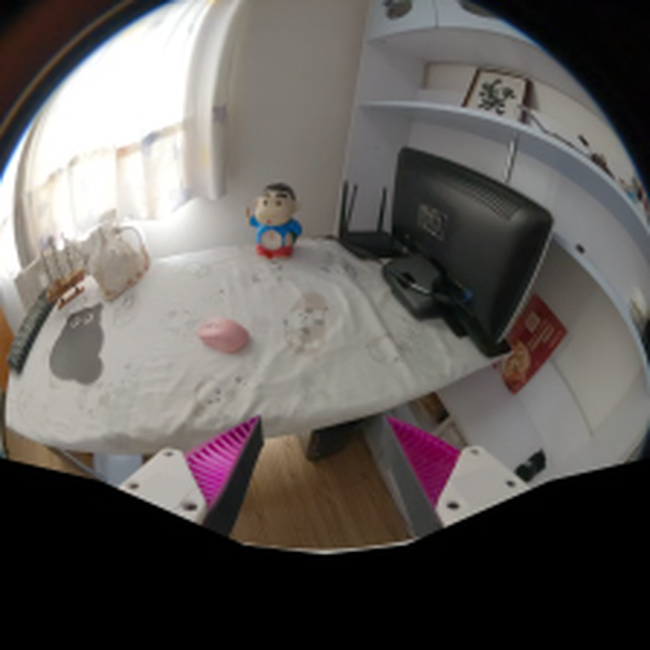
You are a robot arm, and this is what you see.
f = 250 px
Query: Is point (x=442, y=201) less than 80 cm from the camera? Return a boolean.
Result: True
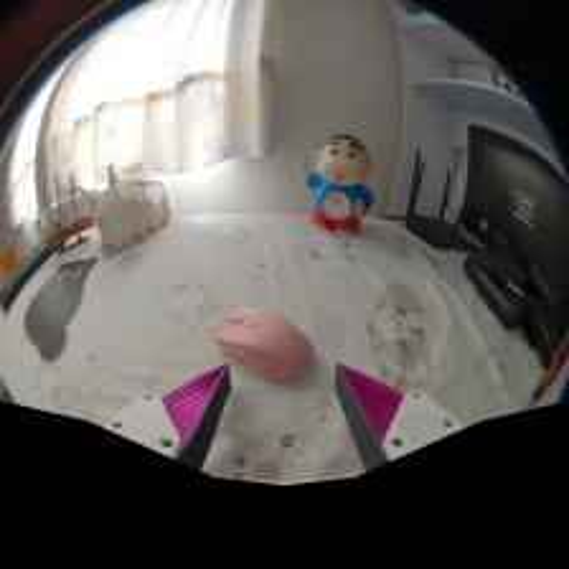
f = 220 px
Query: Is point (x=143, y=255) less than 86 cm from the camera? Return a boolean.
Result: True
